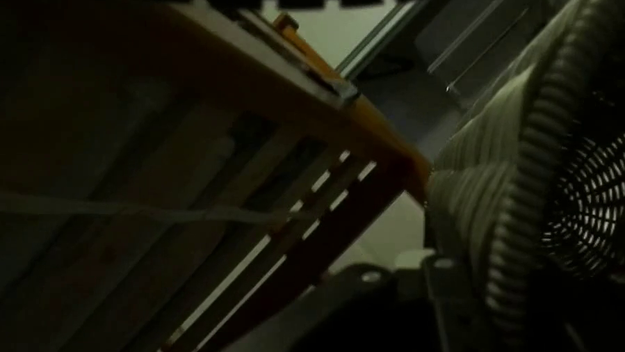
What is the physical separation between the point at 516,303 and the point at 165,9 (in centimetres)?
28.5

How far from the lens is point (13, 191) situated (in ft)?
1.342

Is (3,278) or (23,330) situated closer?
(3,278)

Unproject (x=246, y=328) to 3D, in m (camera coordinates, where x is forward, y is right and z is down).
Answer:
(1.098, -0.138, 0.323)

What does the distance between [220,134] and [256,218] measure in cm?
22.5

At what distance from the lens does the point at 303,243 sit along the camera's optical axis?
3.442 feet

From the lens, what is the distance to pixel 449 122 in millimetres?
2416

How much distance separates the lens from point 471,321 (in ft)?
0.303

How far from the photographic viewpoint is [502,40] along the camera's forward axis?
7.504ft

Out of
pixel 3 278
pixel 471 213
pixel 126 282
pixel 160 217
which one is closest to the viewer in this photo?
pixel 471 213

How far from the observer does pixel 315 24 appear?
7.085ft

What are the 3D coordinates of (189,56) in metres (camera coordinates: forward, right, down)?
(0.367, -0.085, -0.083)

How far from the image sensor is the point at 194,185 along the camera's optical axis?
1.932 ft

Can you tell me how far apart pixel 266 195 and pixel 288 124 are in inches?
8.71

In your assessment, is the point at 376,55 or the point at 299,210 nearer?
the point at 299,210

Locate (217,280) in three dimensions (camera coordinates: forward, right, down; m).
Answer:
(0.855, -0.154, 0.172)

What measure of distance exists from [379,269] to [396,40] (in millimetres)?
2203

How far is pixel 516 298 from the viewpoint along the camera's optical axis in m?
0.099

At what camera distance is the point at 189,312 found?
889mm

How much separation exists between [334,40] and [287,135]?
159.7cm

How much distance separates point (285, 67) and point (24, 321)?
0.385 meters

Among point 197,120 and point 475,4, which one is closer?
point 197,120

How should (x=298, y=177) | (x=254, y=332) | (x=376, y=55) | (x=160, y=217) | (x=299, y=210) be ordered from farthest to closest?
(x=376, y=55) → (x=299, y=210) → (x=298, y=177) → (x=160, y=217) → (x=254, y=332)
